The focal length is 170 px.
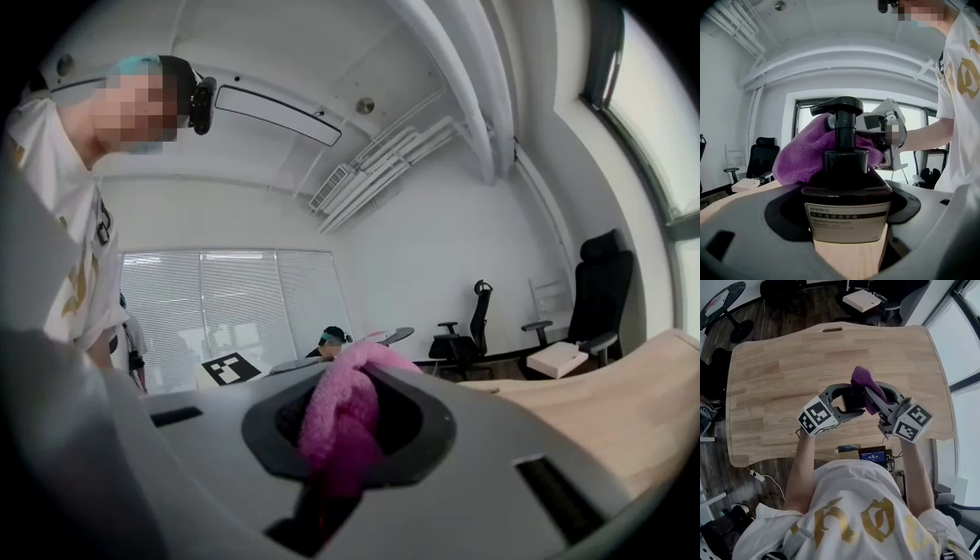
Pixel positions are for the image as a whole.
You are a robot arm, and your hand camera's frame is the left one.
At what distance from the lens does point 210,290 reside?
169.9 centimetres

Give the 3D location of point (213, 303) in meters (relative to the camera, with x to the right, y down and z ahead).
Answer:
(-1.645, 0.273, 1.699)

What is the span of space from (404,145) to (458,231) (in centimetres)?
123.9

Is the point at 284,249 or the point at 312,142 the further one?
the point at 284,249

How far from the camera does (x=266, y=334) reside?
1.984 m

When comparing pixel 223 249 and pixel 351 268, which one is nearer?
pixel 223 249

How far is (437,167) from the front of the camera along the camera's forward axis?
1.807 meters

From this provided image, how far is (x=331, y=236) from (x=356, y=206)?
2.950 feet

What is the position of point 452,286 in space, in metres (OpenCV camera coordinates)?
(1.232, 0.087, 1.810)

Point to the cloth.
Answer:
(340, 423)

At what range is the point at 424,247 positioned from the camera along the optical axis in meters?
2.061

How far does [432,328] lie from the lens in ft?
6.600

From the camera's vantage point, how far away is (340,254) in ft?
10.466

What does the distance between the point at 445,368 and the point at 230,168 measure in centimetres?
392.6

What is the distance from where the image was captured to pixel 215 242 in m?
1.870

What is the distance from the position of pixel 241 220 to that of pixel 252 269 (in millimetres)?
789

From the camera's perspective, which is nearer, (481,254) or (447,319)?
(481,254)

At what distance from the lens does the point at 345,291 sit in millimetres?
2994
